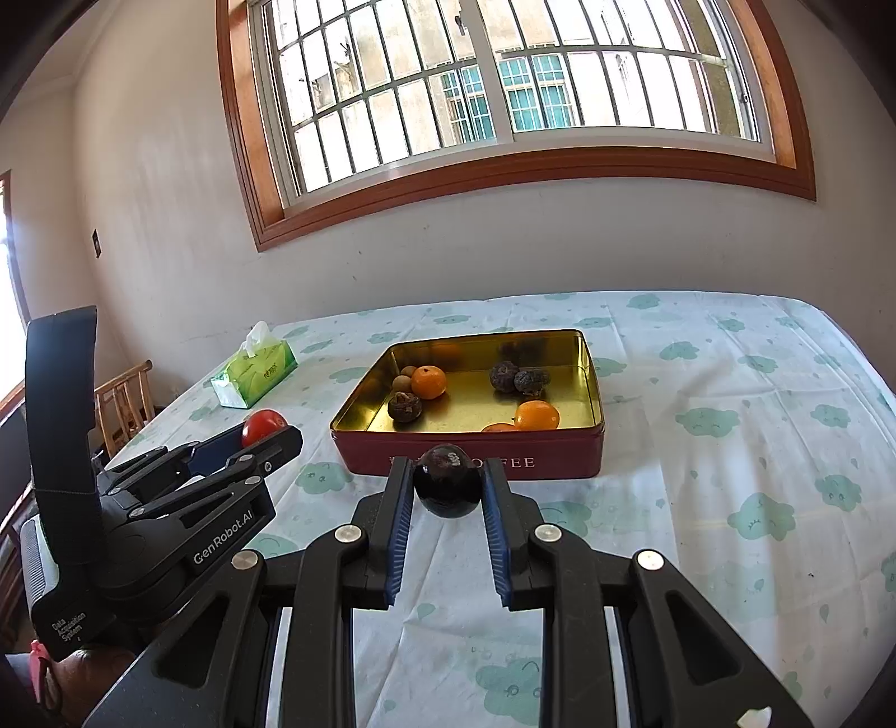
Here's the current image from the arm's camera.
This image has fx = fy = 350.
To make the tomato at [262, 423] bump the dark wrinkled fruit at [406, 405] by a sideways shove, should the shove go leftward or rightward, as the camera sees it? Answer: rightward
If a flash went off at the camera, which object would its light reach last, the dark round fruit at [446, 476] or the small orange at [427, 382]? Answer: the small orange
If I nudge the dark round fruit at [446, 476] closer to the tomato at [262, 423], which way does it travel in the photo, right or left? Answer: left
